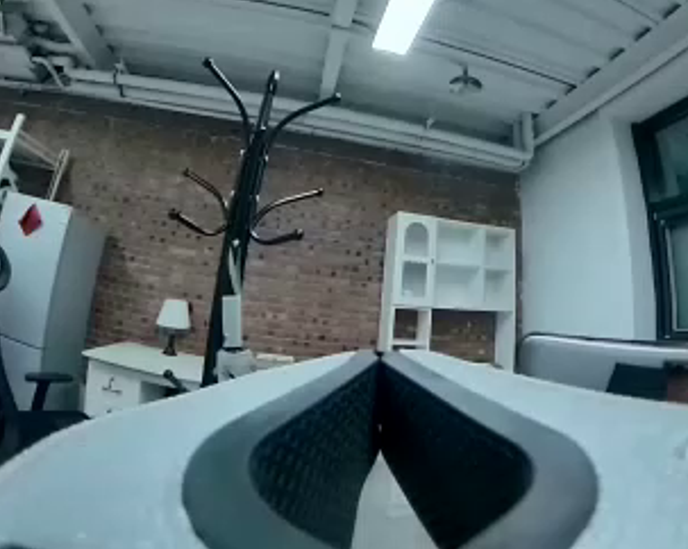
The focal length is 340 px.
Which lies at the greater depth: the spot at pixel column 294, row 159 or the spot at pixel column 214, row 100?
spot at pixel column 294, row 159
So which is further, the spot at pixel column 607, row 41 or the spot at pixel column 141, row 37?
spot at pixel column 141, row 37
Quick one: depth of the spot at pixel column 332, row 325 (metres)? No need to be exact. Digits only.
2.6
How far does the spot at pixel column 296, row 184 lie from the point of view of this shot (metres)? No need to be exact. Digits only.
2.6
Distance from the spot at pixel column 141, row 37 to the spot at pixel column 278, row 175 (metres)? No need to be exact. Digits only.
1.5
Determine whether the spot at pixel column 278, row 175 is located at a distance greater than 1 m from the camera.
Yes
